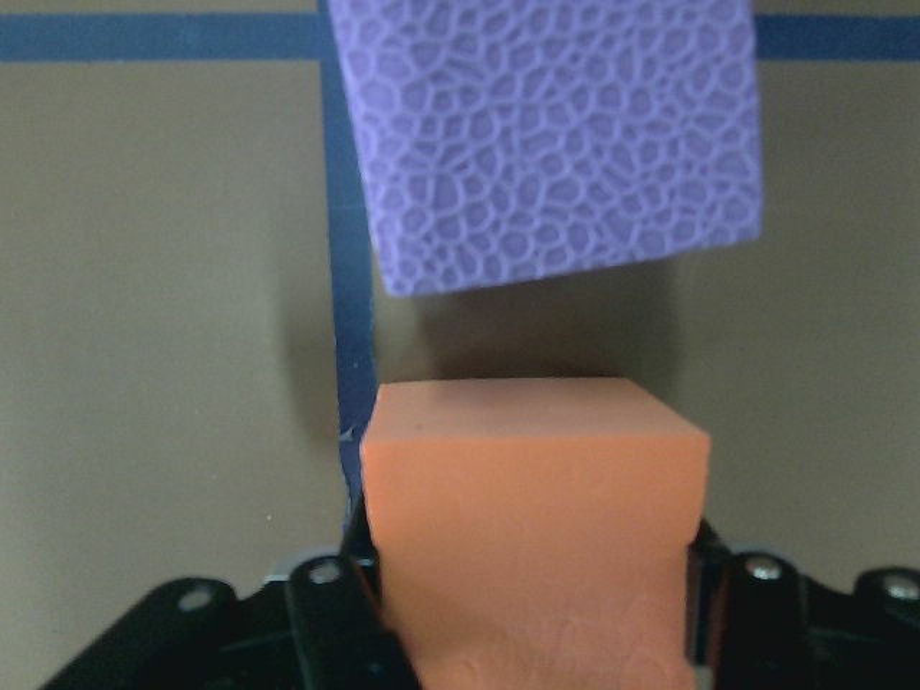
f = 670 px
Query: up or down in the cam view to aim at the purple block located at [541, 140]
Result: Up
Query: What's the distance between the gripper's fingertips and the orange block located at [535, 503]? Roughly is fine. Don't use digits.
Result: Four centimetres
